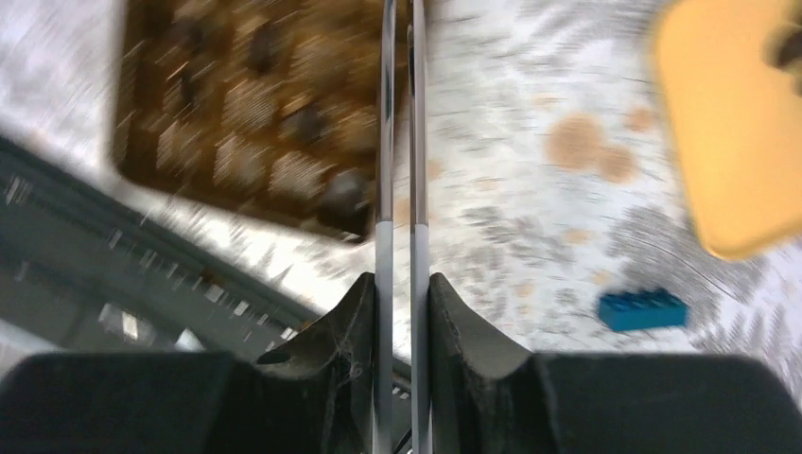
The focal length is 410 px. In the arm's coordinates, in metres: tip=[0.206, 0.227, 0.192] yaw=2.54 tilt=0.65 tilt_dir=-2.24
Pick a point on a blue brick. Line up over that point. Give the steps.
Blue brick: pixel (644, 309)
Where the gripper would land: (394, 202)
Offset right in the picture ~ 0.206 m
Offset up in the picture ~ -0.090 m
Picture right, in the arm's axes = (cos(yaw), sin(yaw)) = (cos(2.54), sin(2.54)) = (-0.824, 0.566)
Picture up, in the arm's axes = (-sin(yaw), cos(yaw)) = (-0.566, -0.824)
Move = offset right * picture right + offset up * picture up = 0.206 * (-0.824, 0.566) + (-0.090) * (-0.566, -0.824) = (-0.119, 0.191) m
New position = tip + move = (0.206, 0.227) + (-0.119, 0.191) = (0.087, 0.418) m
Length of the move = sqrt((-0.119)**2 + 0.191**2) = 0.225 m
Lined up already (within 0.02 m)? 0.225 >= 0.02, so no
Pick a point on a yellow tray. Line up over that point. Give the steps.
Yellow tray: pixel (733, 101)
Where the gripper would land: (394, 202)
Offset right in the picture ~ 0.271 m
Offset up in the picture ~ 0.077 m
Picture right, in the arm's axes = (cos(yaw), sin(yaw)) = (cos(2.54), sin(2.54)) = (-0.824, 0.566)
Picture up, in the arm's axes = (-sin(yaw), cos(yaw)) = (-0.566, -0.824)
Move = offset right * picture right + offset up * picture up = 0.271 * (-0.824, 0.566) + 0.077 * (-0.566, -0.824) = (-0.267, 0.090) m
New position = tip + move = (0.206, 0.227) + (-0.267, 0.090) = (-0.061, 0.317) m
Length of the move = sqrt((-0.267)**2 + 0.090**2) = 0.282 m
Lined up already (within 0.02 m)? 0.282 >= 0.02, so no
